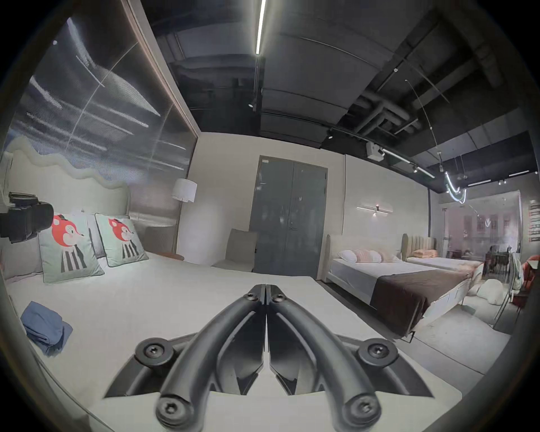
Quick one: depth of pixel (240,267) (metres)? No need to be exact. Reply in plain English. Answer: Looking through the camera, pixel (240,267) is about 1.8 meters away.
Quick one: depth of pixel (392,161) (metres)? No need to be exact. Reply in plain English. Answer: Looking through the camera, pixel (392,161) is about 3.3 meters away.
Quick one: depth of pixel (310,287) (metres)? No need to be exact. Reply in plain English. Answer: Looking through the camera, pixel (310,287) is about 1.1 meters away.
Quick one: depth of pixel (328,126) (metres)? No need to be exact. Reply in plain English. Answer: Looking through the camera, pixel (328,126) is about 2.4 meters away.
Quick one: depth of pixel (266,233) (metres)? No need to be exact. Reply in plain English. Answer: Looking through the camera, pixel (266,233) is about 3.0 meters away.
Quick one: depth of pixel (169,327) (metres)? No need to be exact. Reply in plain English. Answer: Looking through the camera, pixel (169,327) is about 0.4 meters away.
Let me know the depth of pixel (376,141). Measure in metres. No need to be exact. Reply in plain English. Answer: Along the camera's viewing axis, pixel (376,141) is 2.5 meters out.
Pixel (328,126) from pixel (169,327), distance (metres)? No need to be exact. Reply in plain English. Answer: Between pixel (328,126) and pixel (169,327), the distance is 3.1 meters.
